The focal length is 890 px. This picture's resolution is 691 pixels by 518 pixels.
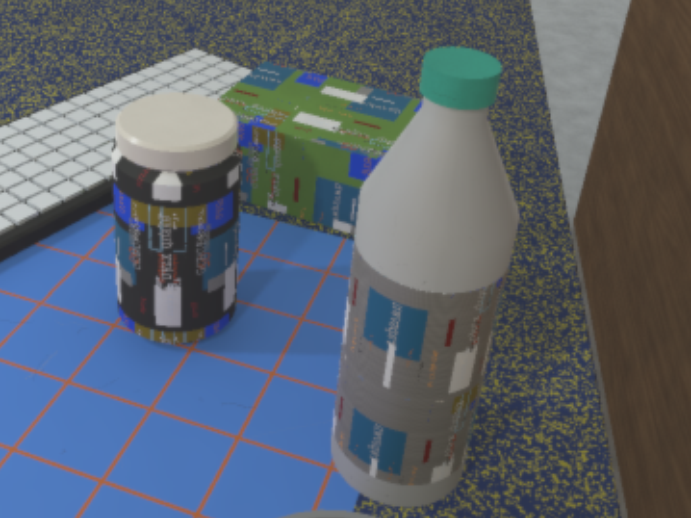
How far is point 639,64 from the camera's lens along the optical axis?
4.648ft

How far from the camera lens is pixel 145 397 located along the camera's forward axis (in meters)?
0.476

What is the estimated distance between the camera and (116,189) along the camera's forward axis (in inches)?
18.11

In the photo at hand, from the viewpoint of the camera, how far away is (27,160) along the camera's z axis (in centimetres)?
61.9

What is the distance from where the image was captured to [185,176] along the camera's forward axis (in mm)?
442

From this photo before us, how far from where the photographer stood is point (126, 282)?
1.603 ft

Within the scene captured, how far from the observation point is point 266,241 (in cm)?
59.7

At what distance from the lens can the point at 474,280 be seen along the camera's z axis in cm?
36.3

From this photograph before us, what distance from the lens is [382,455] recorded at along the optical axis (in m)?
0.422
